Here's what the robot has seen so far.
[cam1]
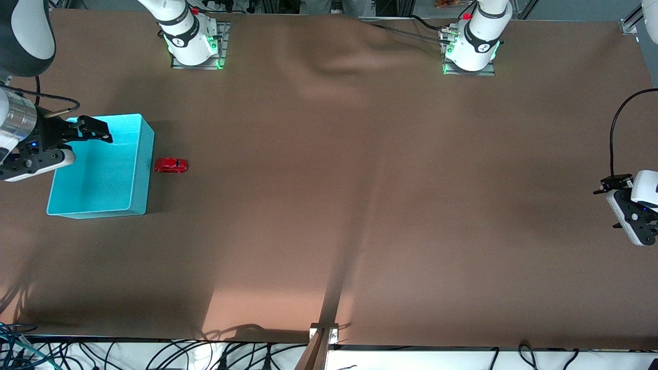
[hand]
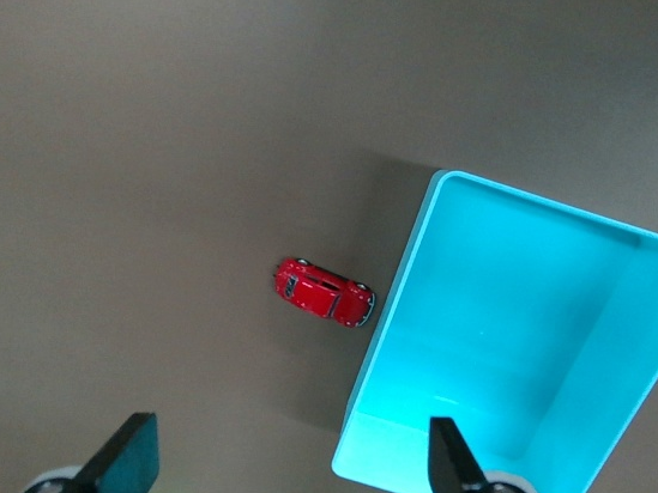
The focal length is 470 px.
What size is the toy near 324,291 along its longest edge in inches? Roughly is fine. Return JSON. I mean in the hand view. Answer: {"value_in": 4}
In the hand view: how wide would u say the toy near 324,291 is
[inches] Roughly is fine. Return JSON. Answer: {"value_in": 2}
